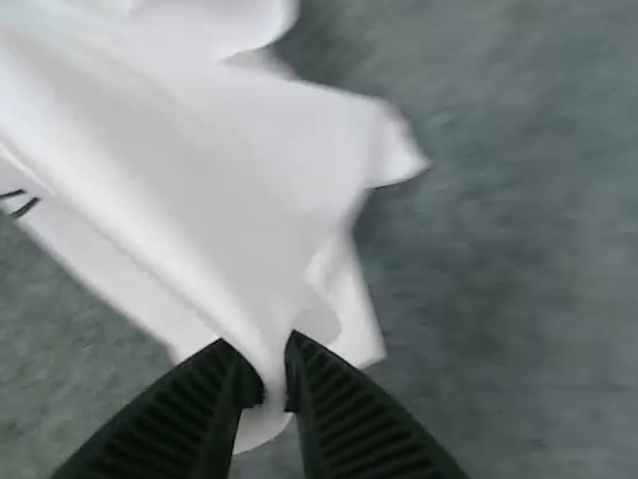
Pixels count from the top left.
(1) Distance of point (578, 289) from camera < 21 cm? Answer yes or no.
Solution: No.
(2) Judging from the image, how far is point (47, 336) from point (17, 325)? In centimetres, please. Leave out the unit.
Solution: 1.4
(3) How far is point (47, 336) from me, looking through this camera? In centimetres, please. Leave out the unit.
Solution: 24.4
